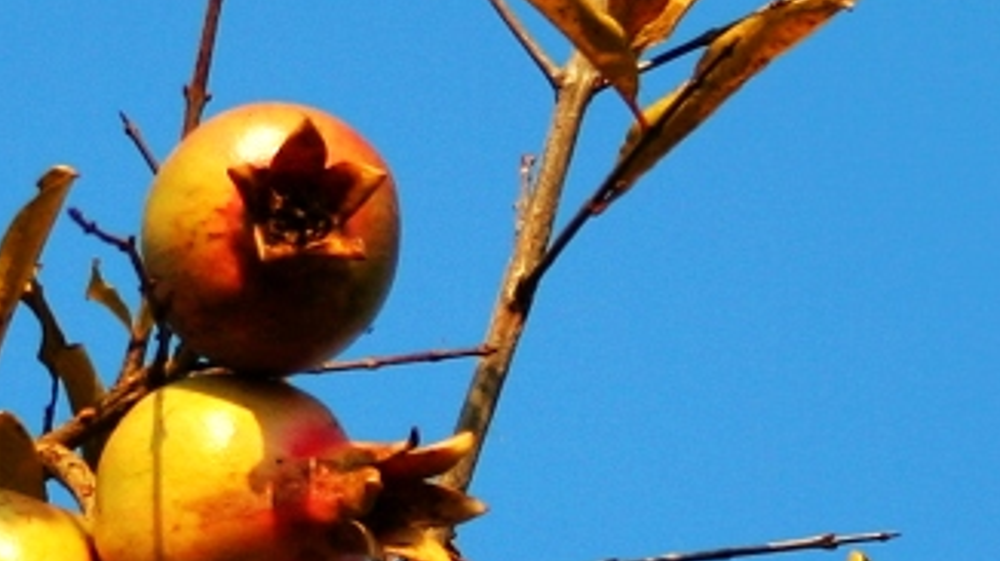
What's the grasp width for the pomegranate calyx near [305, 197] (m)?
0.035 m

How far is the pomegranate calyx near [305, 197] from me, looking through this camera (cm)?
78.1 cm

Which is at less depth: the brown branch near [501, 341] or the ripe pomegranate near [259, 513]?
the ripe pomegranate

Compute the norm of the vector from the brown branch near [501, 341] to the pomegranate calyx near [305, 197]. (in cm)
13.7 cm

